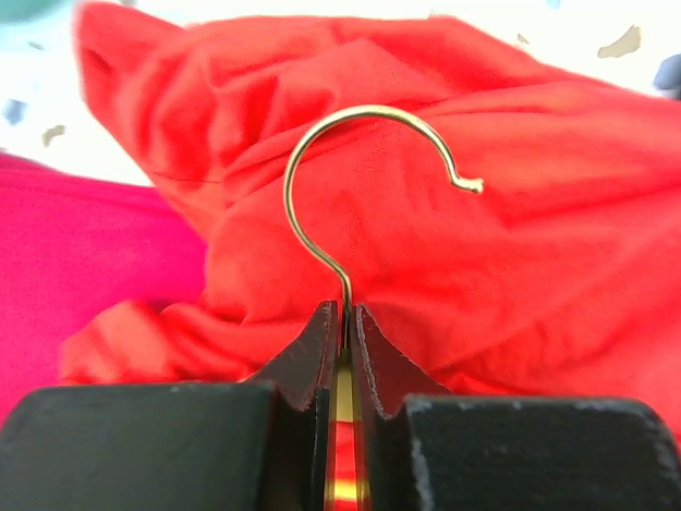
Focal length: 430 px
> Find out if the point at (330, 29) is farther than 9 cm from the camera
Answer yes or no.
yes
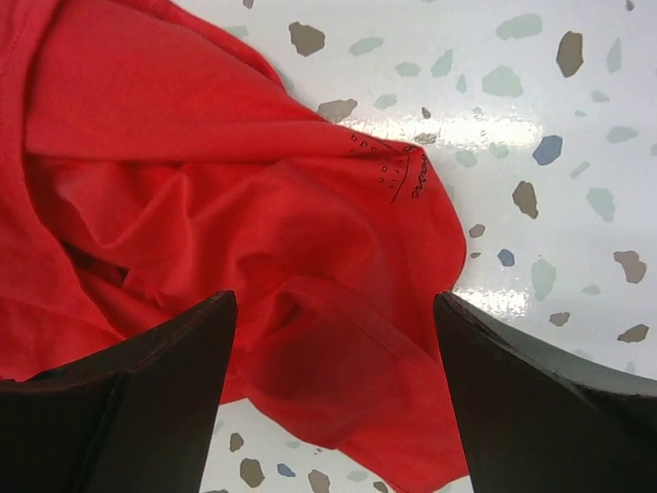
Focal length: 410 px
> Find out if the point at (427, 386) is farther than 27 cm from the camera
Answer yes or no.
no
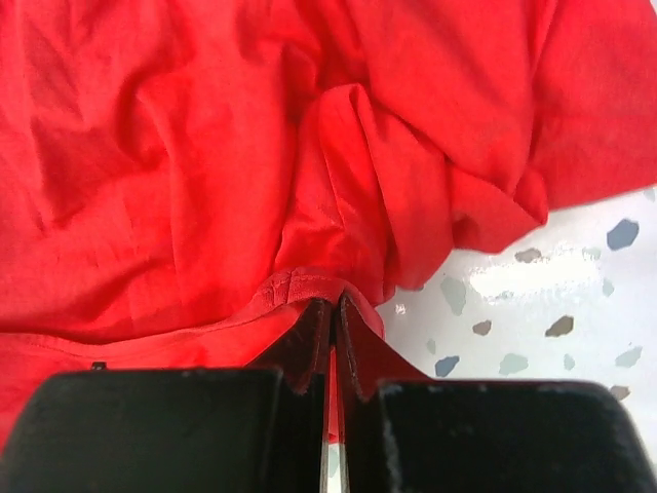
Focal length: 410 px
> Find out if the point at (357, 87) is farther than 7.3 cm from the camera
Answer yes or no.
yes
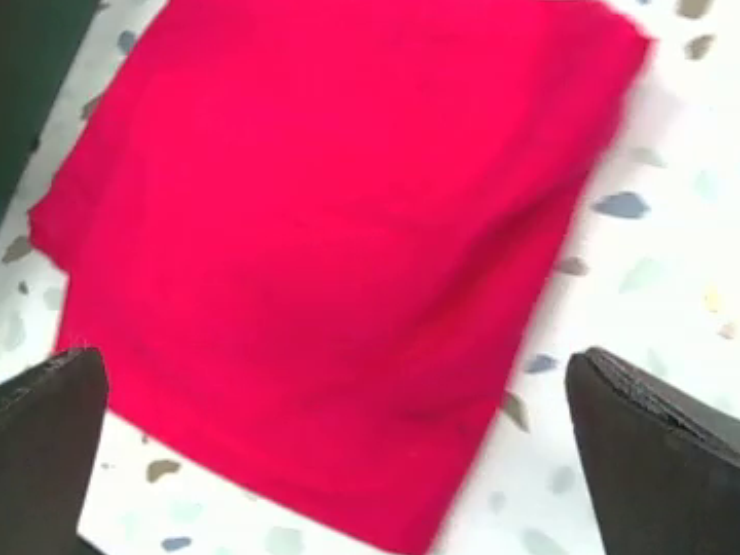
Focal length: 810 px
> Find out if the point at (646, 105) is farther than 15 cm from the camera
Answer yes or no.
yes
